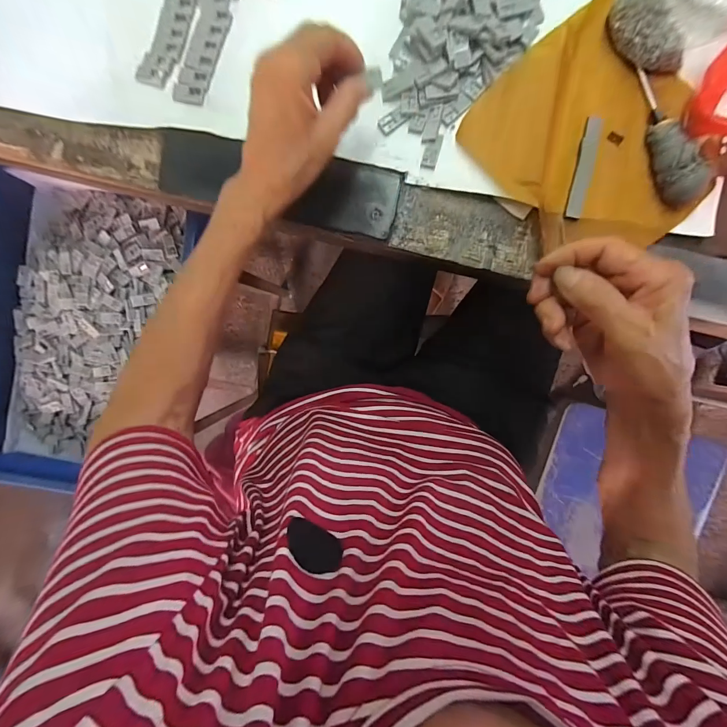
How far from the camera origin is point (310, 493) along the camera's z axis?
232 mm

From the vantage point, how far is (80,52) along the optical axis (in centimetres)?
31.9

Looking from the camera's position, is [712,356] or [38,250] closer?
[38,250]

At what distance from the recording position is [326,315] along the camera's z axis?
14.94 inches

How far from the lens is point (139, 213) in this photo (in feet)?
1.56

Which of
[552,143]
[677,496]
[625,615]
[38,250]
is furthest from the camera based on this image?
[38,250]

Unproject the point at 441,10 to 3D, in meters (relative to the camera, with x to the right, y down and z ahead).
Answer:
(0.064, -0.290, 0.286)

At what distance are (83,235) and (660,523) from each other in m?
0.72

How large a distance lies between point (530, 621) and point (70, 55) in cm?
57.8

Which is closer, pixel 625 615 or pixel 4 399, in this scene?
pixel 625 615

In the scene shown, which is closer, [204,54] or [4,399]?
[204,54]

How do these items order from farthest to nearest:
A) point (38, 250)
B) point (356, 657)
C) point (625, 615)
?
1. point (38, 250)
2. point (625, 615)
3. point (356, 657)

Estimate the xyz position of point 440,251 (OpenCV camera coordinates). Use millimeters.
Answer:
(70, -102, 317)

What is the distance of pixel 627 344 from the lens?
200mm

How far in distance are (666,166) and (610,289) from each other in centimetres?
17.6

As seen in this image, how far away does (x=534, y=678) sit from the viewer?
169 mm

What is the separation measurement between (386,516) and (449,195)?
0.898 feet

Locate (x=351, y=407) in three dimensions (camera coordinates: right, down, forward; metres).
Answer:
(-0.012, 0.042, 0.339)

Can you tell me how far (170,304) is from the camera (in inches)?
9.35

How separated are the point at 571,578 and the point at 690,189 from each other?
320 mm

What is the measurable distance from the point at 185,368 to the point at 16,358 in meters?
0.46

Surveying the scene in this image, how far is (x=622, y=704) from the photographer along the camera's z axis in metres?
0.18

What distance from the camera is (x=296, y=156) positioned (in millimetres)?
226
